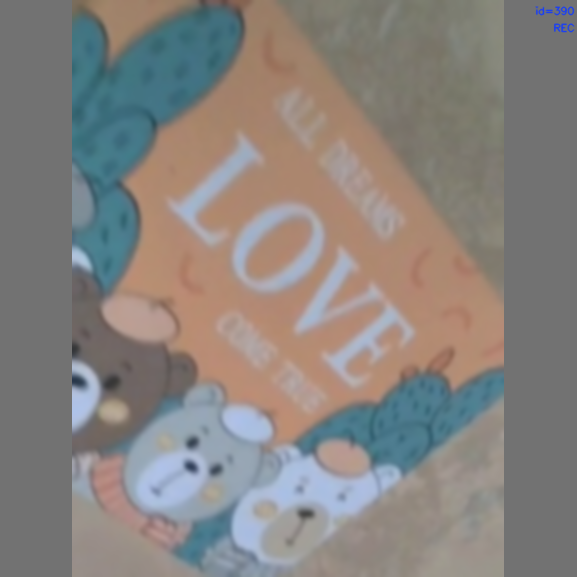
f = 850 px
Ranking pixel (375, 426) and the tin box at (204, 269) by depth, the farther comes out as pixel (375, 426).
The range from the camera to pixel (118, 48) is 19.0 cm.
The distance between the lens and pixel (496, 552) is 43.4 cm.
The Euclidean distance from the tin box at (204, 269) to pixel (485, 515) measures 25.7 cm.
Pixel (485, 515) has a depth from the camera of 41.7 cm.
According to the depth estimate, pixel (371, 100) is 29.7 cm from the camera.
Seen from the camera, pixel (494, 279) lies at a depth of 35.1 cm.
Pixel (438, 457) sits 38.7 cm from the camera.
